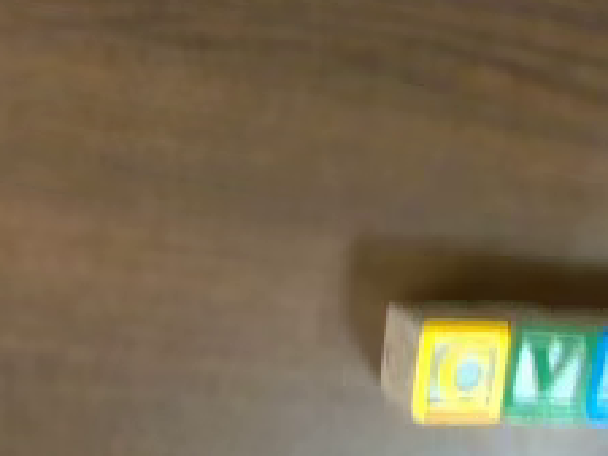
Q: Depth to the surface at (x=160, y=236), please. Roughly is fine.
A: 27 cm
Q: what is distance of the surface at (x=393, y=203) to the camera
Roughly is fine.
A: 29 cm
Q: depth of the surface at (x=539, y=395)
Roughly is fine.
A: 28 cm
Q: The surface at (x=112, y=349) and the surface at (x=539, y=395): distance? Roughly is fine.
A: 14 cm
Q: Estimate how far from the lens the surface at (x=601, y=9) is. Roughly is fine.
A: 30 cm
Q: I want to know how far the surface at (x=112, y=349) is from the camera. Roughly is fine.
A: 27 cm
Q: Between the surface at (x=393, y=203) and the surface at (x=601, y=9), how far is it? Roughly is fine.
A: 9 cm
